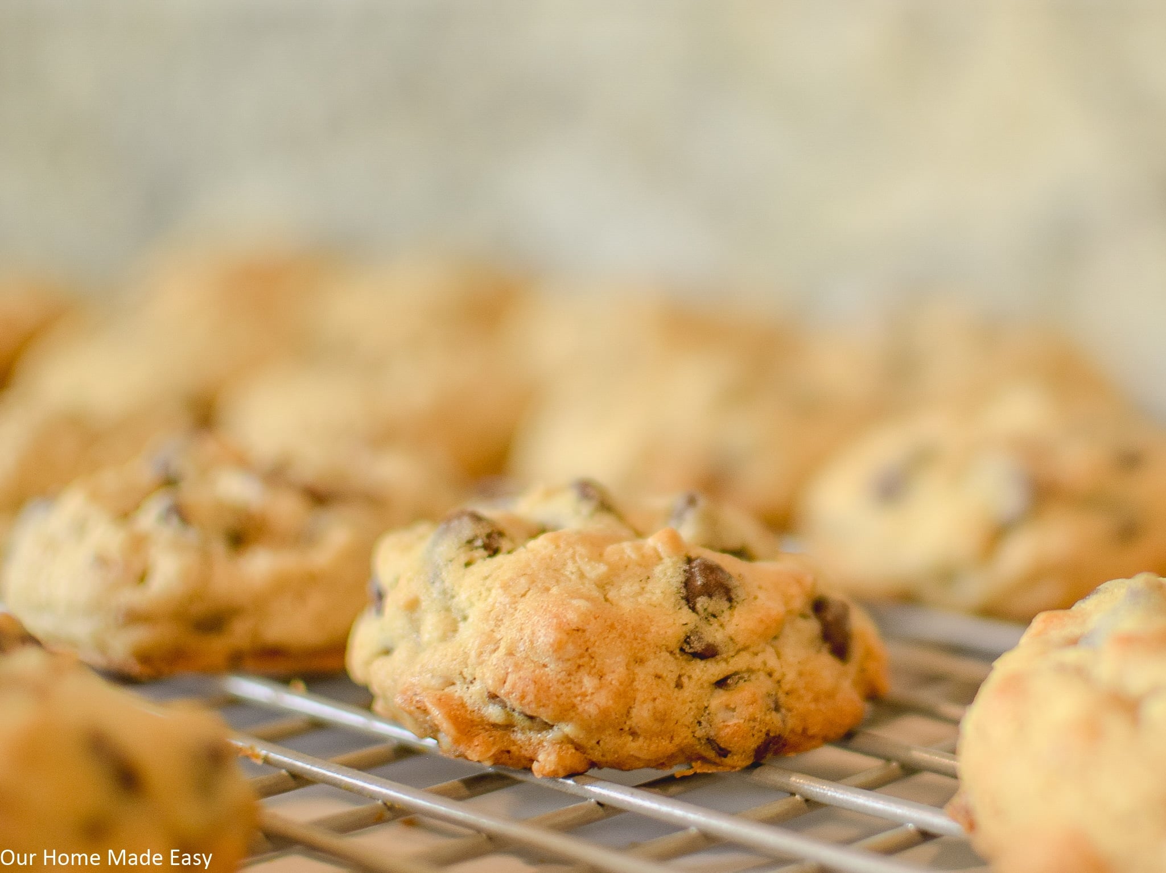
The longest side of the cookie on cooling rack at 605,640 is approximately 6.3 centimeters.
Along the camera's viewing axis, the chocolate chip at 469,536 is 22.3 centimeters out.
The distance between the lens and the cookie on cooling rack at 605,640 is 21.0 centimeters.
